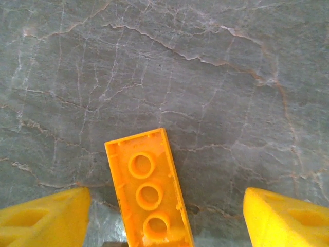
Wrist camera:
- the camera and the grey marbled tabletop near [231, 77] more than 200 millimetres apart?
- No
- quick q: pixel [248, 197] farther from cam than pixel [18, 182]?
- No
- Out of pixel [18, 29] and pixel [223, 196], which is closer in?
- Pixel [223, 196]
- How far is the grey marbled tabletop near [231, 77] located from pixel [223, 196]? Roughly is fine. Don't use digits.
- Sixty-four millimetres
